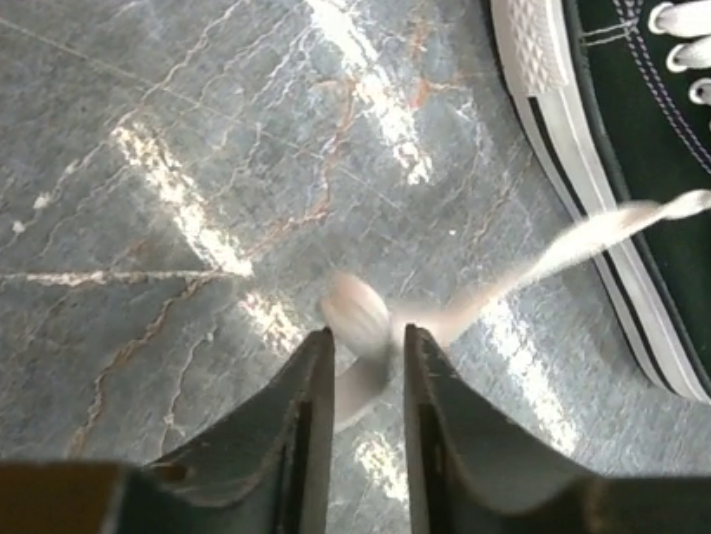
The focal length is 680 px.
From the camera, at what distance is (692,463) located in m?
0.337

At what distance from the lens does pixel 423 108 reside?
0.206 m

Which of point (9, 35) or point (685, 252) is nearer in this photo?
point (9, 35)

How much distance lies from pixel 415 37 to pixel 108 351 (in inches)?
4.85

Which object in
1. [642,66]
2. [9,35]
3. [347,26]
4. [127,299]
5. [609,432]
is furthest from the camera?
[609,432]

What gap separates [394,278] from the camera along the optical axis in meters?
0.207

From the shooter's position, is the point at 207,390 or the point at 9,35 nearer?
the point at 9,35

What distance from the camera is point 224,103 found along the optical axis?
0.168 meters

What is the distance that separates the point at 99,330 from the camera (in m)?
0.157

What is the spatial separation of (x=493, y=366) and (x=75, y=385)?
0.458 feet

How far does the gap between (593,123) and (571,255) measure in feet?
0.182

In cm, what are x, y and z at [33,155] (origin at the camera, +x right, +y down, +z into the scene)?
(-6.8, -2.4, 14.5)

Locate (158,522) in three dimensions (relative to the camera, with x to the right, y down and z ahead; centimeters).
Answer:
(-1.3, 1.7, 4.5)

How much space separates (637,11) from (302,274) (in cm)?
12.8

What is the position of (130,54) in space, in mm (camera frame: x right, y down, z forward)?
(-51, -48, 154)

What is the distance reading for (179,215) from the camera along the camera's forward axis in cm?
16.5

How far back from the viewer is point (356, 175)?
0.638ft

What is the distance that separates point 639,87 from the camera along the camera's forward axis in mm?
215

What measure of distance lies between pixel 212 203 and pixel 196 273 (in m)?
0.018

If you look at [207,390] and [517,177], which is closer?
[207,390]

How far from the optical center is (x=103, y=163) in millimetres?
153

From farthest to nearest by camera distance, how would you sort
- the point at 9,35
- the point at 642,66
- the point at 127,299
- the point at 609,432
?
the point at 609,432, the point at 642,66, the point at 127,299, the point at 9,35

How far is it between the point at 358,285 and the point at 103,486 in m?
0.157
